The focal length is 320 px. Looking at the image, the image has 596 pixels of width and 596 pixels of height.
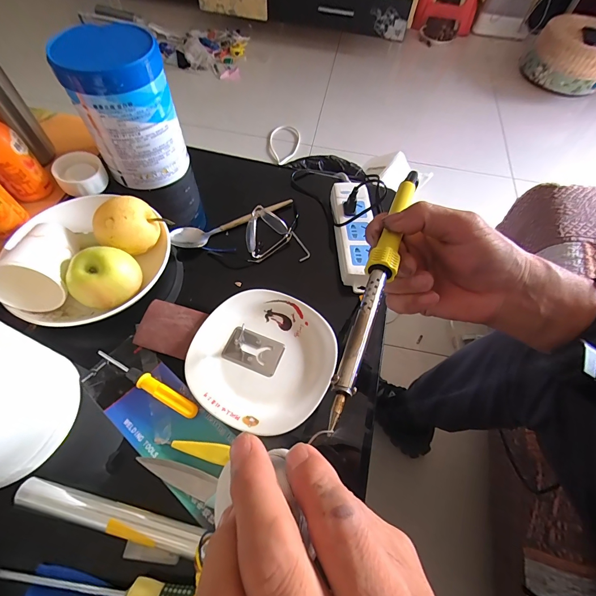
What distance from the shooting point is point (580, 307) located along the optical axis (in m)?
0.24

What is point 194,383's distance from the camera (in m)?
0.35

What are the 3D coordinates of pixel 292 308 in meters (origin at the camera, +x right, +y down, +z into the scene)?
(-0.008, 0.013, 0.403)

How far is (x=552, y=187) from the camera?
0.70 metres

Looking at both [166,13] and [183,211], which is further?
[166,13]

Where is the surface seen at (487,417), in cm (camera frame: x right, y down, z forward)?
(26.9, 16.9, 45.2)

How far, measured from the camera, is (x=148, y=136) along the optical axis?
1.425 ft

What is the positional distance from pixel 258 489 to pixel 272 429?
212mm

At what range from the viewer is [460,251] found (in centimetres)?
23.3

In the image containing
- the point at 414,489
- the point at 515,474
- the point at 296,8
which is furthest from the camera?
the point at 296,8

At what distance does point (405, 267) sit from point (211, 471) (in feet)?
0.89

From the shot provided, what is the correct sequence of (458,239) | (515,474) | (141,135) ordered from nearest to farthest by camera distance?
(458,239) → (141,135) → (515,474)

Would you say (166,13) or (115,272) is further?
(166,13)

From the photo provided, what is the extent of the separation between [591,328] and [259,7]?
62.81 inches

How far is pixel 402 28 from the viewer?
1.36 m

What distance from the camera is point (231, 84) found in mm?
1314

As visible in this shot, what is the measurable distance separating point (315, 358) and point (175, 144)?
37.9cm

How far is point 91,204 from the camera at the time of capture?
0.43m

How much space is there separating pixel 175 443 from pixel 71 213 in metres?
0.34

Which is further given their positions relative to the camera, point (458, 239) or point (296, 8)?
point (296, 8)

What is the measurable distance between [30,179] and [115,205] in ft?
0.55

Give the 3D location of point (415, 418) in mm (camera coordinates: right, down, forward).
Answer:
(219, 225, 594)

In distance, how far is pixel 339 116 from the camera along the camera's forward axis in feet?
5.86
